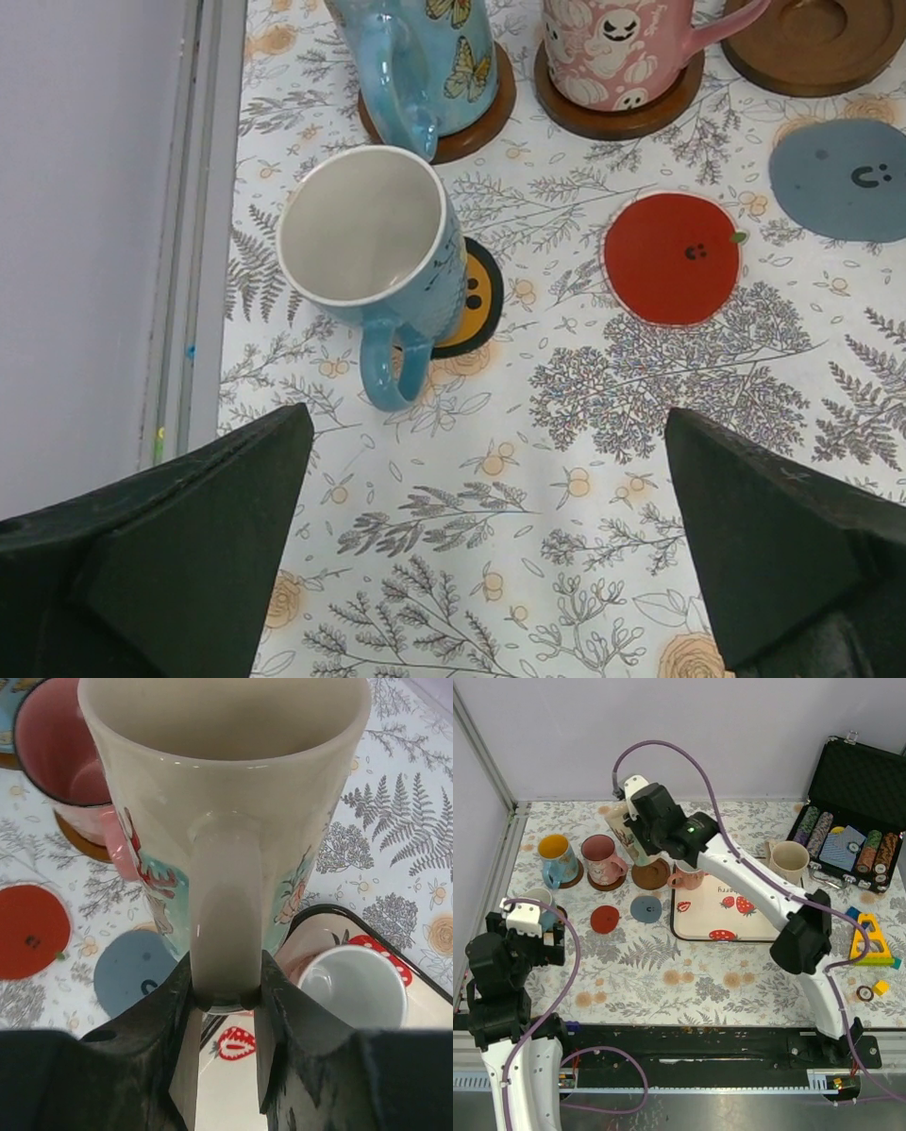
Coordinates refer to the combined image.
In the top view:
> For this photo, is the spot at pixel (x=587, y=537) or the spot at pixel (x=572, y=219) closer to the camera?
The spot at pixel (x=587, y=537).
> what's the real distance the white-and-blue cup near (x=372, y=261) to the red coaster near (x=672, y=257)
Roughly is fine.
About 17 centimeters.
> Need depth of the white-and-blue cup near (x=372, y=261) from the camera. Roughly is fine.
About 35 centimeters.
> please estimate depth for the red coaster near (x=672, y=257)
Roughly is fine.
About 35 centimeters.
